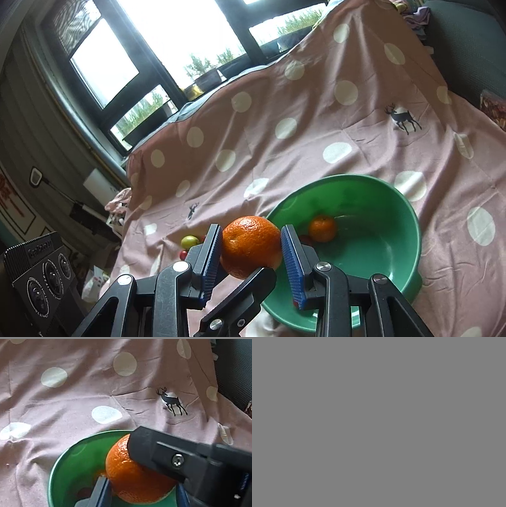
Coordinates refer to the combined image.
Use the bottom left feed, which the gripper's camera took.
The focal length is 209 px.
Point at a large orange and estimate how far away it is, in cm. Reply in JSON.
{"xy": [135, 480], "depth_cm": 10.6}
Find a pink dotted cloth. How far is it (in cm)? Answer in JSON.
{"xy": [27, 399], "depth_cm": 40.8}
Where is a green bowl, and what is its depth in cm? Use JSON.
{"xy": [57, 477], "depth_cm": 21.9}
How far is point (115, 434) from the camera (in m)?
0.294
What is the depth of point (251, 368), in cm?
65.0
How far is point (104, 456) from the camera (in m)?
0.302
